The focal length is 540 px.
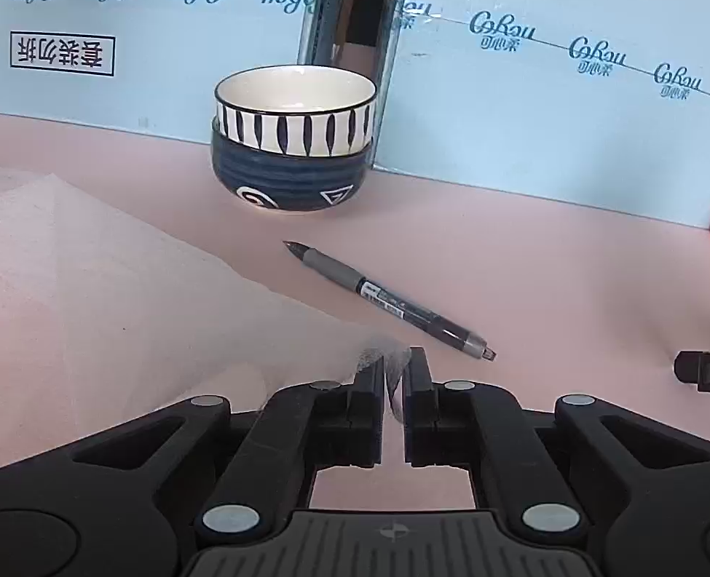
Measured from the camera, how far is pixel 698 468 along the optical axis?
61 millimetres

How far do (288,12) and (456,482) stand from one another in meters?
0.359

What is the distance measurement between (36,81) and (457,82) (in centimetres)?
40.0

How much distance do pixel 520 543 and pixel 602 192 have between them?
486 mm

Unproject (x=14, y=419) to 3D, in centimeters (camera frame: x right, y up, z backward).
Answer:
(-14.0, -5.7, -18.8)

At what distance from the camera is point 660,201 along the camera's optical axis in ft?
1.569

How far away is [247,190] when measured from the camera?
1.139 ft

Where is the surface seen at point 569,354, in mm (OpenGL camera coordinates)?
(118, -39, -285)

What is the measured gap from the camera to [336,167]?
0.342 meters

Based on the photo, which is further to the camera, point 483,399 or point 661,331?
point 661,331

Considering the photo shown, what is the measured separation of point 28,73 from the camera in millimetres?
432

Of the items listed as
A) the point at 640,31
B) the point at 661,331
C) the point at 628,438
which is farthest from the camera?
the point at 640,31

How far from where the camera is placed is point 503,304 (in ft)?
1.043

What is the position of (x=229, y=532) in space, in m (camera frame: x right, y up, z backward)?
(-0.014, -0.028, -0.056)

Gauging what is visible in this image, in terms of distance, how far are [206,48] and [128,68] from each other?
0.079 meters

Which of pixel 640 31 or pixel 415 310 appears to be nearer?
pixel 415 310

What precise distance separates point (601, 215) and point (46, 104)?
0.547m

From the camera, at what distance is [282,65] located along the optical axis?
16.25 inches

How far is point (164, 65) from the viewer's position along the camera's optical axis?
1.382ft

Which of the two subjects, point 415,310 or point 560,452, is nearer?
point 560,452

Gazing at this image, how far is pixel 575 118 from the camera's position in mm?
432

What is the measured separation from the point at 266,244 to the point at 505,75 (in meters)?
0.245

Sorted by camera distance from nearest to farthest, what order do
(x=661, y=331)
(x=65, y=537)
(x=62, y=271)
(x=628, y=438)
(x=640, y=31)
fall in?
(x=65, y=537) → (x=628, y=438) → (x=62, y=271) → (x=661, y=331) → (x=640, y=31)
